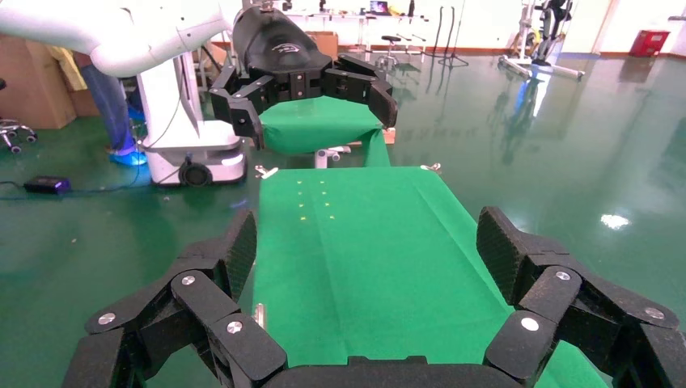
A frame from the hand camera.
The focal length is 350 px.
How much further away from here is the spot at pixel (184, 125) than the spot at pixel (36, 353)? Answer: 0.66 metres
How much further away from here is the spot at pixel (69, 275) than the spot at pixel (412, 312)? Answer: 0.69 metres
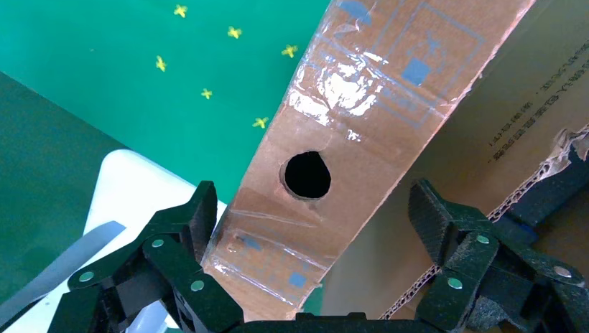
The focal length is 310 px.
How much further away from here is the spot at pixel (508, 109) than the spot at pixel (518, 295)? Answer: 0.10 metres
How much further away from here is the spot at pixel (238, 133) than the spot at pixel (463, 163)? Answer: 0.16 metres
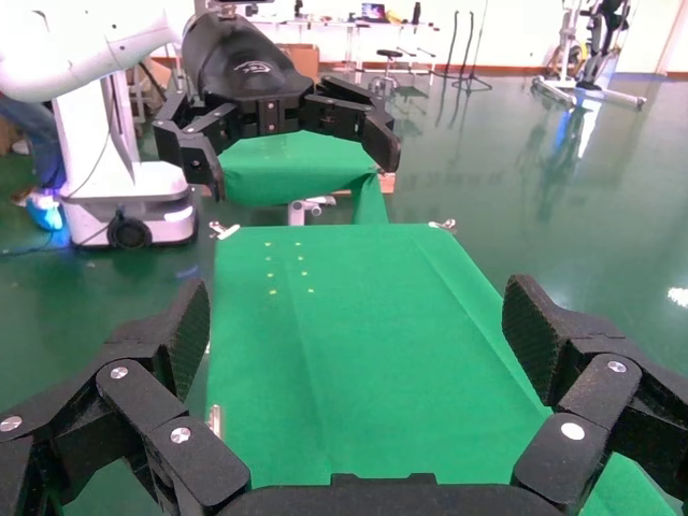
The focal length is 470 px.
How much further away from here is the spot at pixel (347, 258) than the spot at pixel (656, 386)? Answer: 0.89 metres
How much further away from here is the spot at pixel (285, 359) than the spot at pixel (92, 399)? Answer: 0.65 metres
